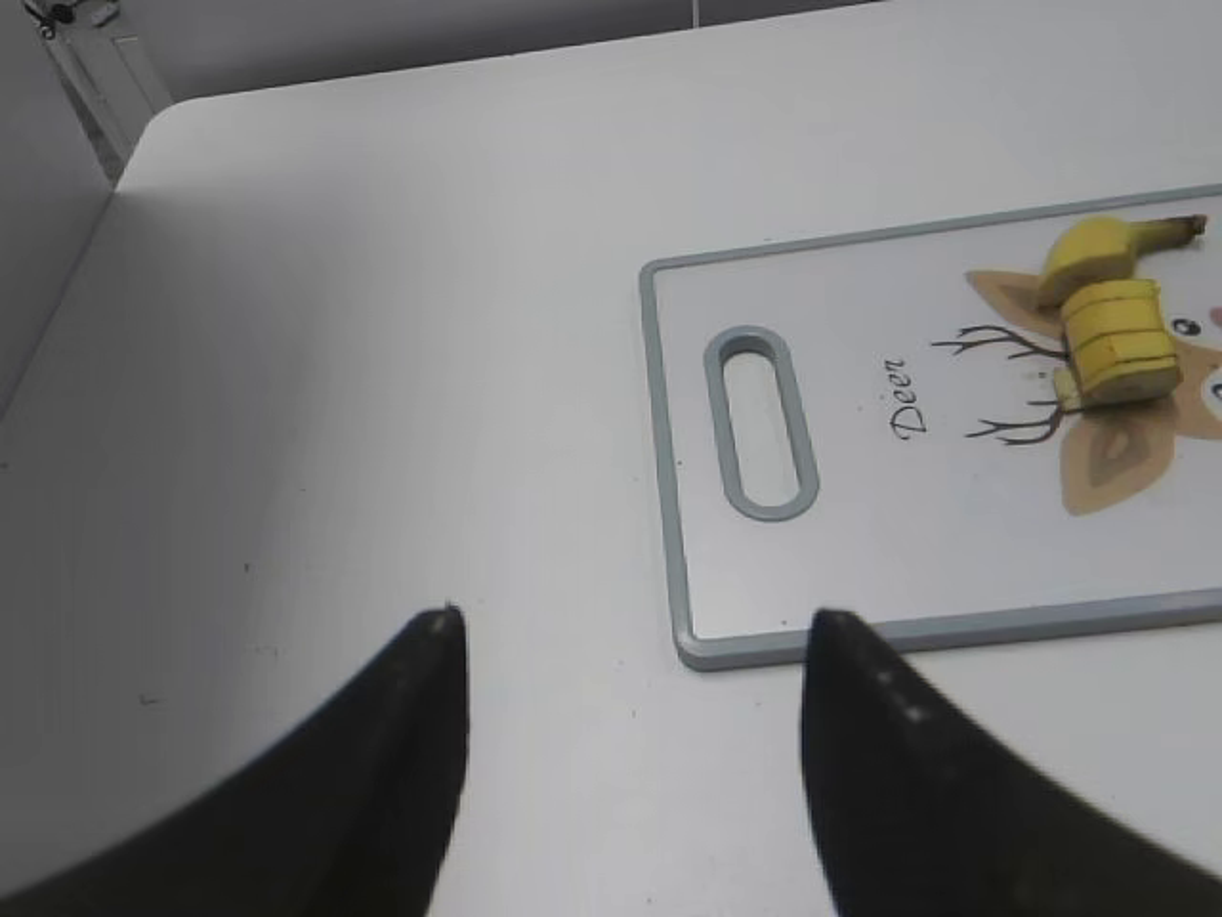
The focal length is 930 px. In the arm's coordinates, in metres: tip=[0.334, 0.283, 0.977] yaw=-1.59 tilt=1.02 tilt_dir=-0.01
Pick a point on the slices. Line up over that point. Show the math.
Slices: at (1116, 337)
Where the gripper would land: below the picture
Error right in the picture ≈ 0.195 m
Error up in the picture ≈ 0.216 m
Picture right, in the arm's axes = (cos(yaw), sin(yaw)) = (cos(-1.59), sin(-1.59)) = (-0.019, -1.000)
Picture up, in the arm's axes = (-sin(yaw), cos(yaw)) = (1.000, -0.019)
Move = error right × picture right + error up × picture up = 0.195 × (-0.019, -1.000) + 0.216 × (1.000, -0.019) = (0.212, -0.199) m
Goal = tip + move = (0.334, 0.283) + (0.212, -0.199) = (0.546, 0.084) m
Distance to move = √(0.212² + (-0.199)²) = 0.291 m
Lined up before moving (within 0.02 m)? 0.291 ≥ 0.02, so no
